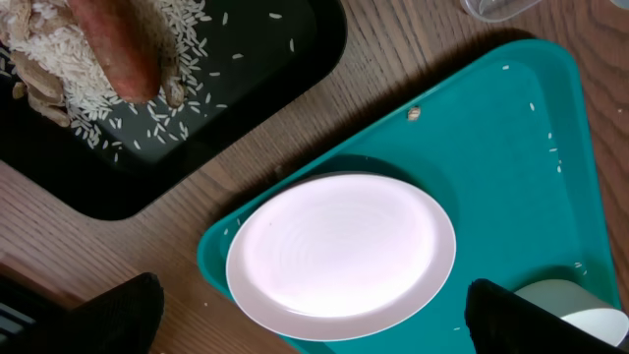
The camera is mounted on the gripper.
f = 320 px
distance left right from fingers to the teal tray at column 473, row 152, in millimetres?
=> Right by 120mm.
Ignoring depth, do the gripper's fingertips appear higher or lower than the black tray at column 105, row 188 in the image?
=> Lower.
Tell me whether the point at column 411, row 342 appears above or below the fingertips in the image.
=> Below.
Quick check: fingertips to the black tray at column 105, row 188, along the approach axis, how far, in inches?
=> Approximately 4.4in.
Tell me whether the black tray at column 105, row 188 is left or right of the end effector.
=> Left.
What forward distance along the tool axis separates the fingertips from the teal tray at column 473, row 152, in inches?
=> Approximately 6.1in.
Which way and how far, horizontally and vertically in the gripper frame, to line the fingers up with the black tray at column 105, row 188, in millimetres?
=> Left by 136mm, then down by 24mm.
